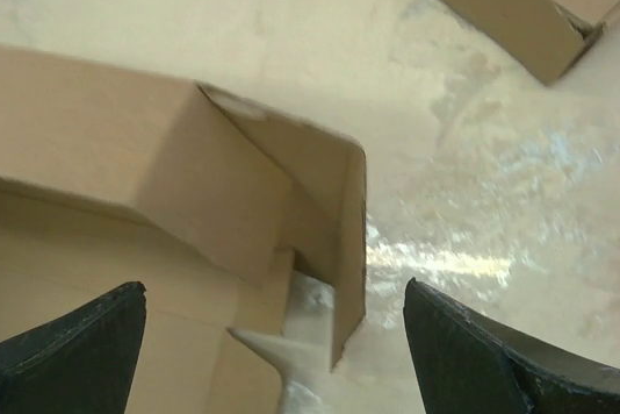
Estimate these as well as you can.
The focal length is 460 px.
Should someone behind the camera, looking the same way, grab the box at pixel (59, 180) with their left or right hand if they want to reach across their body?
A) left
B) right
B
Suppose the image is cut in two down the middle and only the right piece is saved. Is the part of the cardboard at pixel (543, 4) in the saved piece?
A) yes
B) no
A
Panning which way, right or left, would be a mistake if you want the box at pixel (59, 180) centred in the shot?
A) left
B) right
B
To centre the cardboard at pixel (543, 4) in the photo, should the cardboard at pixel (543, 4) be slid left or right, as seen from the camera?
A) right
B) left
B
